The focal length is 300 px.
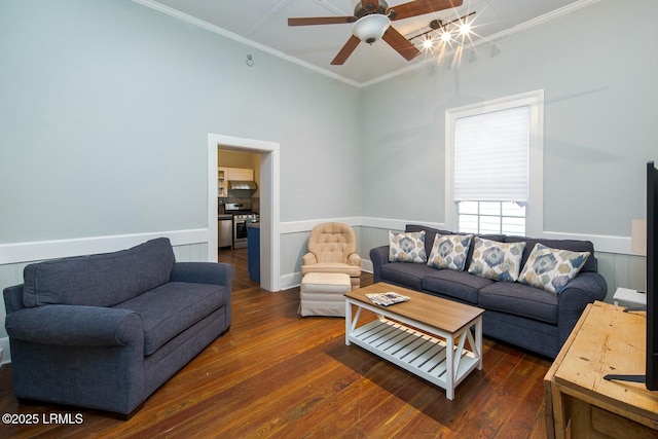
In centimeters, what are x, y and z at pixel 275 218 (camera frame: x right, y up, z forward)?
(-76, 1, 418)

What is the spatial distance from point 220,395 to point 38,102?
2796 mm

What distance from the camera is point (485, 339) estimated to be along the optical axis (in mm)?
2869

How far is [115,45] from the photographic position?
2.87 meters

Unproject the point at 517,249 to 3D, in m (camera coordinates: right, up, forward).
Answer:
(1.93, -0.30, 3.05)

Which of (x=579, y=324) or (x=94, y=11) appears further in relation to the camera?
(x=94, y=11)

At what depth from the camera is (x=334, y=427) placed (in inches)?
69.7

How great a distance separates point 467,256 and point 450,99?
2.13 meters

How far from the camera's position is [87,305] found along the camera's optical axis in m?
2.11

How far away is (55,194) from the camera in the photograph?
259 cm

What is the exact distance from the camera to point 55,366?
185cm

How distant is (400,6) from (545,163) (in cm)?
237

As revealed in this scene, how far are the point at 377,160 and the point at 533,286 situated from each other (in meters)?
2.98

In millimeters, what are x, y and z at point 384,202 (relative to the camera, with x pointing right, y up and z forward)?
(916, 291, 4965)

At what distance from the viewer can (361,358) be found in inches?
99.0

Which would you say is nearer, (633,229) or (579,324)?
(579,324)

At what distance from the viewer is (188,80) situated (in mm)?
3355

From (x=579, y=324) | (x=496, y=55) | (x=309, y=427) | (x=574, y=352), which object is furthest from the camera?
(x=496, y=55)

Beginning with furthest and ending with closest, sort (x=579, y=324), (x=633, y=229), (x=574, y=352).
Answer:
(x=633, y=229) → (x=579, y=324) → (x=574, y=352)

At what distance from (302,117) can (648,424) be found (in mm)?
4379

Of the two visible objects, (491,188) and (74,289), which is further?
(491,188)

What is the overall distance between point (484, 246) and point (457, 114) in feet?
6.02

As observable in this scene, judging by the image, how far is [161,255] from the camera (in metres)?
2.88
